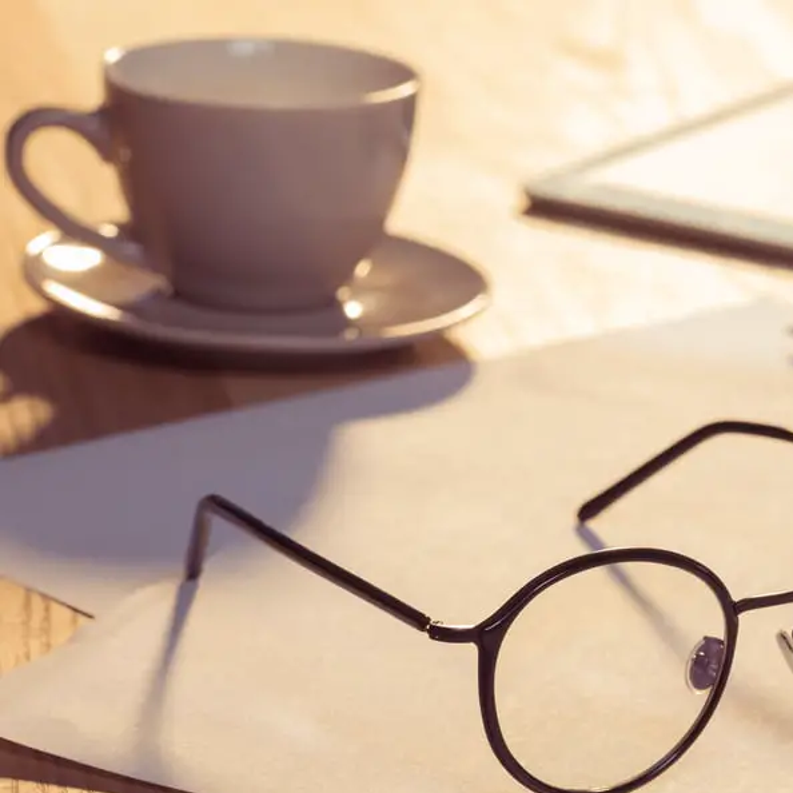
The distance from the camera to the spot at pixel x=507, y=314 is 71.1 cm.
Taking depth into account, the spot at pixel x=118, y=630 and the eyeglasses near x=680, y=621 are 11.9 cm apart.
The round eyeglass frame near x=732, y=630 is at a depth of 53.0 cm.
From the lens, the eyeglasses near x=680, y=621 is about 55.5 cm away.
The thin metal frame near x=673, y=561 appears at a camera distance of 51.9 cm.
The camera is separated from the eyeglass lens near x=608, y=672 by 53.4 cm.
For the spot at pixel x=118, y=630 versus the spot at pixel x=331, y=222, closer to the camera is the spot at pixel x=118, y=630.
